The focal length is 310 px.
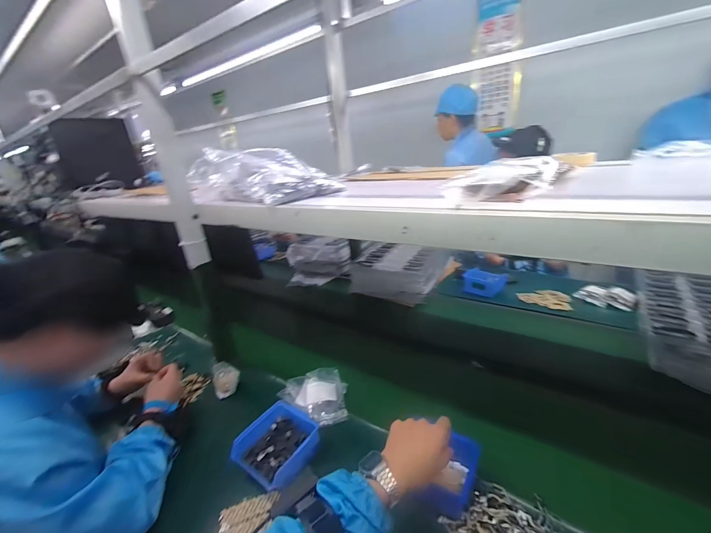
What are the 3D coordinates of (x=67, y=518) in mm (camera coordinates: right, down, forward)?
(-409, 359, 447)

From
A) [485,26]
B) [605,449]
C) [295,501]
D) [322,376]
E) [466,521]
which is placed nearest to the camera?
[295,501]

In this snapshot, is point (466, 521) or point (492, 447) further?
point (492, 447)

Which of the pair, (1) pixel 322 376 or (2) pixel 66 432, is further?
(1) pixel 322 376

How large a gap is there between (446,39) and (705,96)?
1.290 meters

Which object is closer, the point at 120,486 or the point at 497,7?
the point at 120,486

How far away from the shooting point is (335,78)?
112.5 cm

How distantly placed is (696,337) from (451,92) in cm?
138.7

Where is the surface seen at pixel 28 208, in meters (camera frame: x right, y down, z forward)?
(-1.810, -0.320, 1.737)

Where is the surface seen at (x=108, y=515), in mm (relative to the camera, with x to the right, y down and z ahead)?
(-387, 390, 491)

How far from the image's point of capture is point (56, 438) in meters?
0.521

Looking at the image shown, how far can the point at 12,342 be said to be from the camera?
50.7cm

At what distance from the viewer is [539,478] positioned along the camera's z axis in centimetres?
93.9

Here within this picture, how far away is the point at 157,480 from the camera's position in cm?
55.6

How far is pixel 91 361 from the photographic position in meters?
0.620

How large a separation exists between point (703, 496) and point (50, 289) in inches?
54.11

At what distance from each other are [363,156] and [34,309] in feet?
5.017

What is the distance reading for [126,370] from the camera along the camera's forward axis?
0.780 metres

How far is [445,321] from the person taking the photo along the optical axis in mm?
1188

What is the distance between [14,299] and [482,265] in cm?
149.5

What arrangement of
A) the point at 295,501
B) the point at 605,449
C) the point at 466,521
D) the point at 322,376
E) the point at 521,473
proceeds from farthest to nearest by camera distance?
the point at 521,473, the point at 605,449, the point at 322,376, the point at 466,521, the point at 295,501

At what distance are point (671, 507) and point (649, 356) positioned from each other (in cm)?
33.7

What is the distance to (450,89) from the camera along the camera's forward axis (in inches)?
62.17
